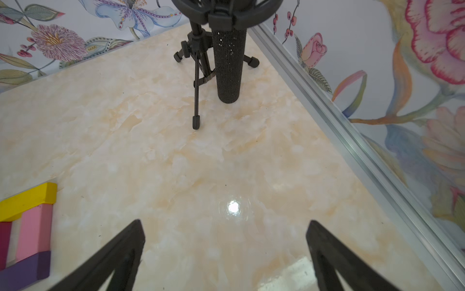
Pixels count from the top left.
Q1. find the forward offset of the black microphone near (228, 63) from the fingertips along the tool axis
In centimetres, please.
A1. 16.8 cm

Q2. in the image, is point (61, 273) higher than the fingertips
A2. no

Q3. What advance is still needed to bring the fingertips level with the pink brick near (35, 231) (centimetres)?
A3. 8.2 cm

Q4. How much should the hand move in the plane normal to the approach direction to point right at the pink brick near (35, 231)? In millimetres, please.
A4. left 264 mm; down 115 mm

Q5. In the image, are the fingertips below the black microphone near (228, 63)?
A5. yes

